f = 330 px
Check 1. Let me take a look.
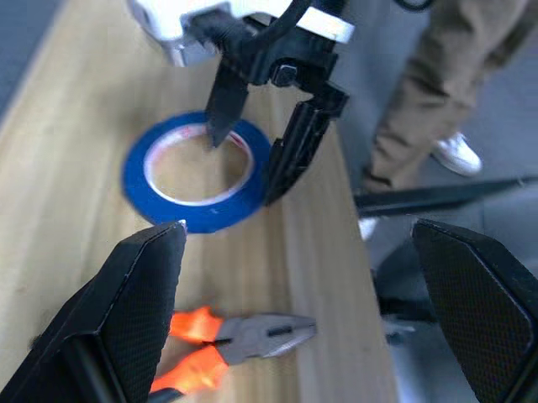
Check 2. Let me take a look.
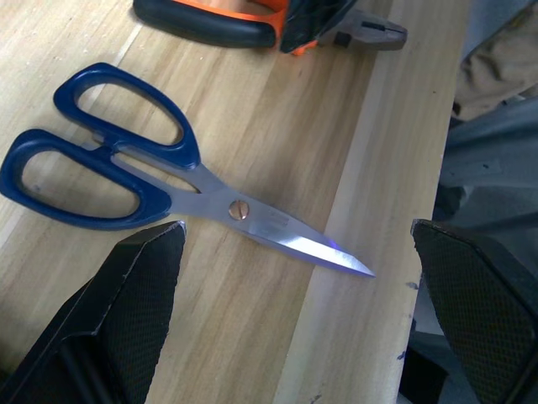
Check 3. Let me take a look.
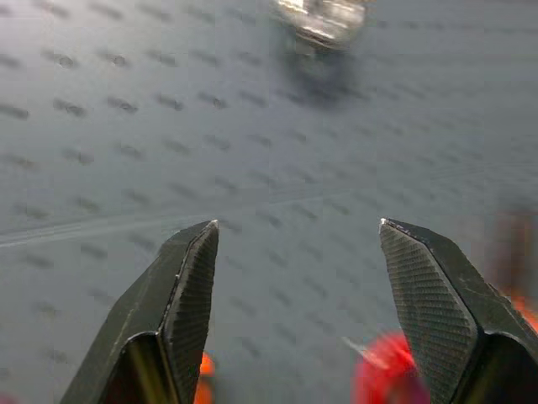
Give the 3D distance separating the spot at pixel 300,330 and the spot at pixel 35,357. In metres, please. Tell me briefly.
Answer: I get 0.17m.
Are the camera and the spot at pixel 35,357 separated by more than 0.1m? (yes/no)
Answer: Yes
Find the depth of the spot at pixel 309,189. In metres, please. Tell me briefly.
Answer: The spot at pixel 309,189 sits about 0.25m away.
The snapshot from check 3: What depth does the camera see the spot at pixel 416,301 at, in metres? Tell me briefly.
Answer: 0.08m, roughly.
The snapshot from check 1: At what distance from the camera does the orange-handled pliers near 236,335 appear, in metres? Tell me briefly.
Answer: Roughly 0.18m from the viewpoint.
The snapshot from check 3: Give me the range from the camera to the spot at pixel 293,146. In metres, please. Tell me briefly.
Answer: It's 0.24m away.
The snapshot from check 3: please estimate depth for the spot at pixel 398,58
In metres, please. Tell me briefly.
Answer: I'd say 0.27m.
